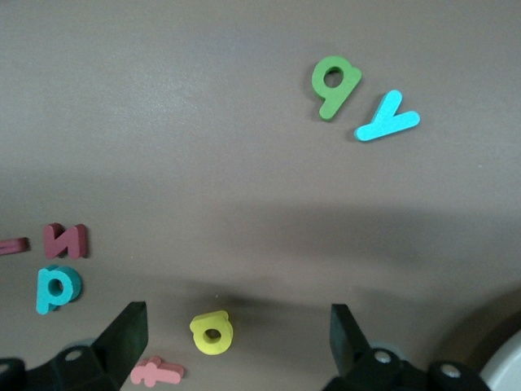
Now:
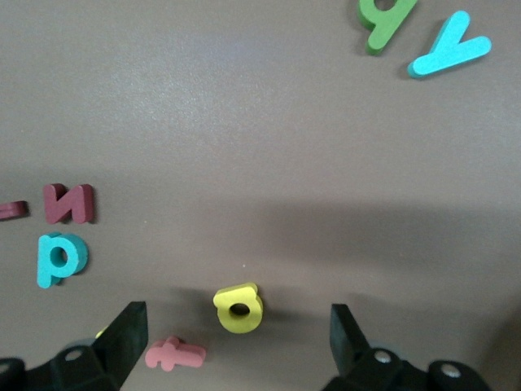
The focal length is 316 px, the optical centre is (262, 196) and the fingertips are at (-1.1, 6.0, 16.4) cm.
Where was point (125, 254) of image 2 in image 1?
[114, 285]
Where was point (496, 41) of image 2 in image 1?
[423, 115]
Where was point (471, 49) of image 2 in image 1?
[404, 121]
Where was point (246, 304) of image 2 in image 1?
[218, 330]
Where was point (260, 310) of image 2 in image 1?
[230, 335]
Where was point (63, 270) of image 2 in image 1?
[59, 298]
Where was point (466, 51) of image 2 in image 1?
[400, 122]
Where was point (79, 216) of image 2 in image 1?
[74, 252]
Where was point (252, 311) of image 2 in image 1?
[223, 336]
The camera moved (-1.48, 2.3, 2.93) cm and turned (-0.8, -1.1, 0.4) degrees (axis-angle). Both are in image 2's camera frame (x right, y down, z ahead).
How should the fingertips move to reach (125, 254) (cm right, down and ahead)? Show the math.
In image 1: (114, 285)
Lens distortion: small
With the camera's turn undone = (114, 285) rotated by (0.8, 1.1, -0.4) degrees = (122, 281)
Disparity in y = 281 - 254 = 27 px
Pixels from centre = 281 - 196 = 85 px
Depth = (focal length * move down - pixels from centre * move ahead) / disparity = (316 * 2.3 - 85 * 2.93) / 27 = (726.8 - 249.05) / 27 = 477.75 / 27 = 17.7 cm
Right of the camera = (x - centre x) * depth / focal length = (125 - 262) * 17.7 / 316 = -7.7 cm
Down from the camera = (y - centre y) * depth / focal length = (254 - 196) * 17.7 / 316 = 3.2 cm
From the fingertips = (right, down, depth) - fingertips = (-7.7, 3.2, 17.7) - (-1.1, 6.0, 16.4) = (-6.6, -2.8, 1.3) cm
If I closed now, would that point be between the fingertips? no
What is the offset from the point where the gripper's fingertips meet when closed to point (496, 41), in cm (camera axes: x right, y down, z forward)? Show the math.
In image 1: (423, 115)
Lens distortion: small
With the camera's turn undone = (423, 115) rotated by (0.8, 1.1, -0.4) degrees = (431, 108)
Disparity in y = 108 - 41 = 67 px
Pixels from centre = 108 - 196 = -88 px
Depth = (focal length * move down - pixels from centre * move ahead) / disparity = (316 * 2.3 - (-88) * 2.93) / 67 = (726.8 - (-257.84)) / 67 = 984.64 / 67 = 14.7 cm
Right of the camera = (x - centre x) * depth / focal length = (496 - 262) * 14.7 / 316 = 10.9 cm
Down from the camera = (y - centre y) * depth / focal length = (41 - 196) * 14.7 / 316 = -7.2 cm
From the fingertips = (right, down, depth) - fingertips = (10.9, -7.2, 14.7) - (-1.1, 6.0, 16.4) = (12.0, -13.2, -1.7) cm
If I closed now, would that point be between the fingertips? no
